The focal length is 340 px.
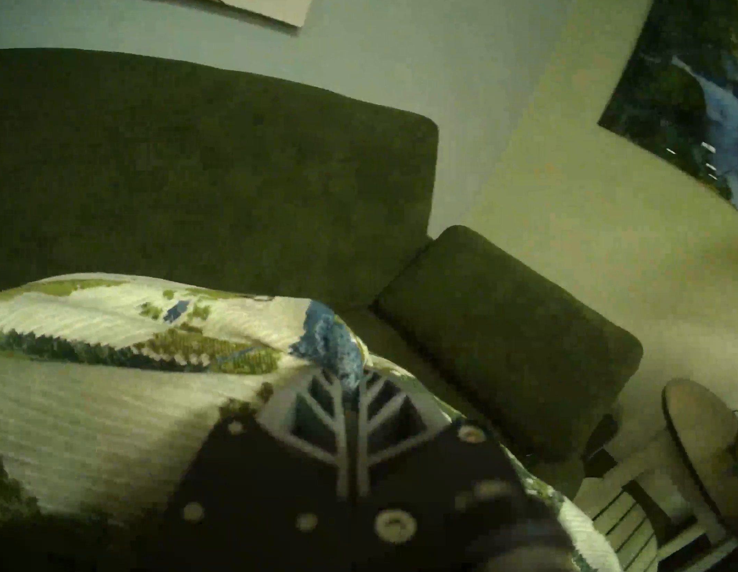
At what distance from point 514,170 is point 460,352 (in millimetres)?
1294

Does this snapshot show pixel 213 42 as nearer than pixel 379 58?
Yes

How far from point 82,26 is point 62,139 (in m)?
0.40

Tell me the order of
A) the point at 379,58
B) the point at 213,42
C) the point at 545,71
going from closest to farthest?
the point at 213,42, the point at 379,58, the point at 545,71

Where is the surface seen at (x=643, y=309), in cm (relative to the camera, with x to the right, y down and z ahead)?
(112.4, 10.1, 125.9)

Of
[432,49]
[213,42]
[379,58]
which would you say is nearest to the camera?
[213,42]

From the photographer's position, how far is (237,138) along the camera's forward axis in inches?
18.63

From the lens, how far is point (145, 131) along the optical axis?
390 millimetres

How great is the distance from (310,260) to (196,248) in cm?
20.6

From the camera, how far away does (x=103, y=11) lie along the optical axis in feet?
1.56

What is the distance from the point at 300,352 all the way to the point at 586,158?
1649 mm

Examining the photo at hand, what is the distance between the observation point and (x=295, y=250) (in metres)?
0.59

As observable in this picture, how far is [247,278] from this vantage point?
54.7 centimetres

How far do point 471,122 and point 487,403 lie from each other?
1159 mm

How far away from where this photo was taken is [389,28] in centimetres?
86.4

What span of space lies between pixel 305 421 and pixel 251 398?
0.060 feet

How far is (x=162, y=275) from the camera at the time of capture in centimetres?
45.5

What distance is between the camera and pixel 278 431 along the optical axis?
78mm

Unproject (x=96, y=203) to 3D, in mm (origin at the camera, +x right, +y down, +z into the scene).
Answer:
(-346, -104, 372)

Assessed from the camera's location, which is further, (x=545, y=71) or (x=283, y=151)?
(x=545, y=71)

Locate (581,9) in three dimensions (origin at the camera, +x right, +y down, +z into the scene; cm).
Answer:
(93.9, -119.2, 117.6)

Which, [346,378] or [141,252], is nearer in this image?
[346,378]

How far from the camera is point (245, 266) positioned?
0.54 meters
